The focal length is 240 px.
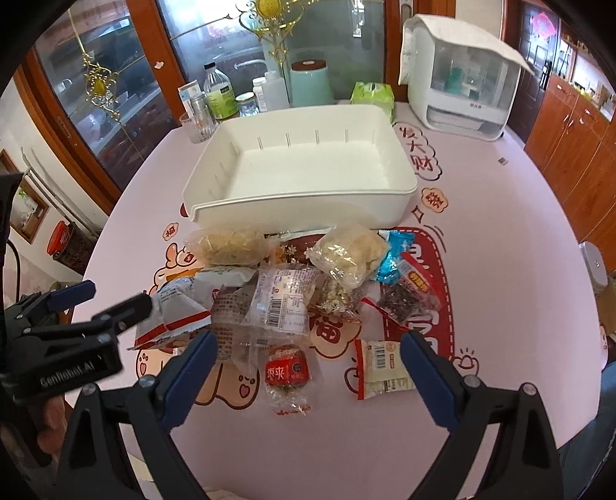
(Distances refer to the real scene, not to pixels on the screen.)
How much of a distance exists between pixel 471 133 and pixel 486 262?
38.9 cm

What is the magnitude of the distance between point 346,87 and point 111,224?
755 millimetres

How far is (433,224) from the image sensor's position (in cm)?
32.4

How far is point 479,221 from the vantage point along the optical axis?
31.8cm

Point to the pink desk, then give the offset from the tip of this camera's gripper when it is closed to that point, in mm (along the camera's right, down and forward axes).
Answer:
[500, 308], offset (272, 25, 120)

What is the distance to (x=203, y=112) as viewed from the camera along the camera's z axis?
0.513 metres

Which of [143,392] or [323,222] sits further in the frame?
[323,222]

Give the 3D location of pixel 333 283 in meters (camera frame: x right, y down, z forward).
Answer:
(0.027, 0.021, 0.266)

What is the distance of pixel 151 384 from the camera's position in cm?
6.4

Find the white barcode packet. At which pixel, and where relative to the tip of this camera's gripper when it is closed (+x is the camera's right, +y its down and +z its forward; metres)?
[383, 367], offset (0.080, 0.076, 0.101)

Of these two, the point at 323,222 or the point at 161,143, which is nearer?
the point at 323,222

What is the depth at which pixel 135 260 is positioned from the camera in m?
0.362

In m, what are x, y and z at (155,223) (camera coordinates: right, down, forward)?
(-0.312, -0.084, 0.400)

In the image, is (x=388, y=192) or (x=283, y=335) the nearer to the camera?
(x=283, y=335)

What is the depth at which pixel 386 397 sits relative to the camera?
226 mm

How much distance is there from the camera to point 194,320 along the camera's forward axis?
18.9cm

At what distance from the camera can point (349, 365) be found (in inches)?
9.82

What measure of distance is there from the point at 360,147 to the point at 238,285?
1.169ft

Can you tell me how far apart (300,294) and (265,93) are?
1.779 ft

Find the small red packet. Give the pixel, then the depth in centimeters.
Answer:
(287, 371), 22.2 centimeters
